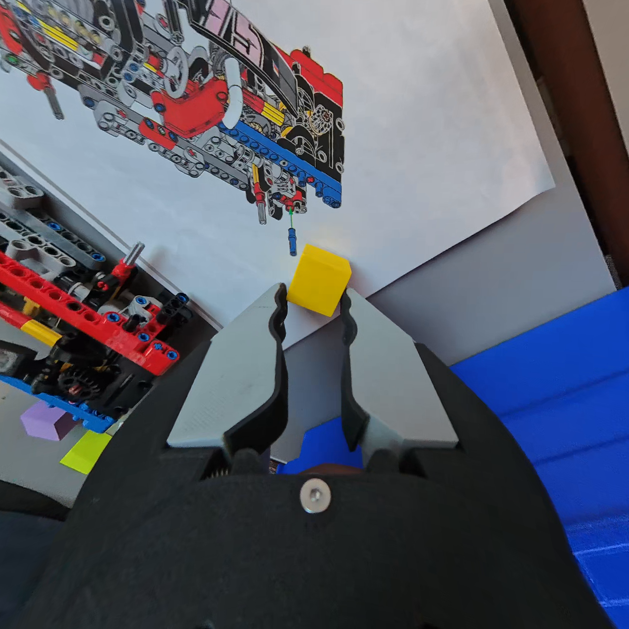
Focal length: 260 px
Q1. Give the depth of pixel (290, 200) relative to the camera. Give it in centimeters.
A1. It's 13.5cm away.

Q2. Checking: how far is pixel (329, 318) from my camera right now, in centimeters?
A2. 16.9cm or so.

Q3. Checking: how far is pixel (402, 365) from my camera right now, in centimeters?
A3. 8.5cm or so.

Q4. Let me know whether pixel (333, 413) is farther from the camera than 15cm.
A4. yes

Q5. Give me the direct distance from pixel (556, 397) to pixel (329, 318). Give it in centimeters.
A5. Close to 12.1cm.

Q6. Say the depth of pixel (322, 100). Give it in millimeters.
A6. The depth is 113mm.

